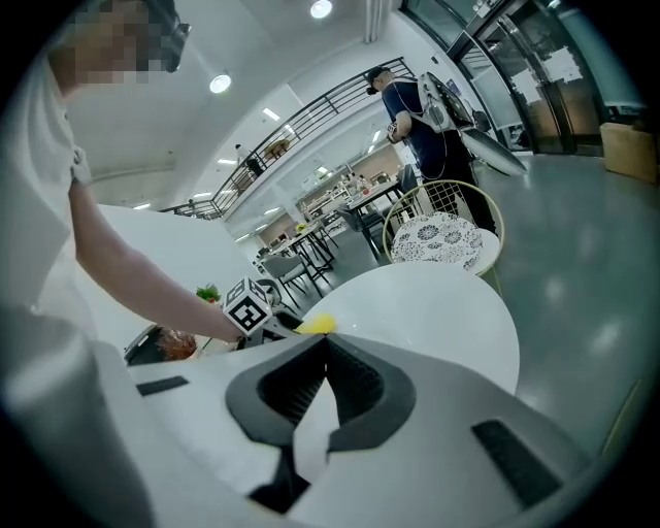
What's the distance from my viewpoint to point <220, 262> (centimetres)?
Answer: ~270 centimetres
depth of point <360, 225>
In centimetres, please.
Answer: ~189 centimetres
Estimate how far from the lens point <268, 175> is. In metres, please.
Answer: ~3.98 metres
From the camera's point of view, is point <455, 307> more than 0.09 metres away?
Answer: yes
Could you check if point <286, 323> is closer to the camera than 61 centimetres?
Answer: yes
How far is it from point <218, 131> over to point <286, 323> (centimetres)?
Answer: ~588 centimetres
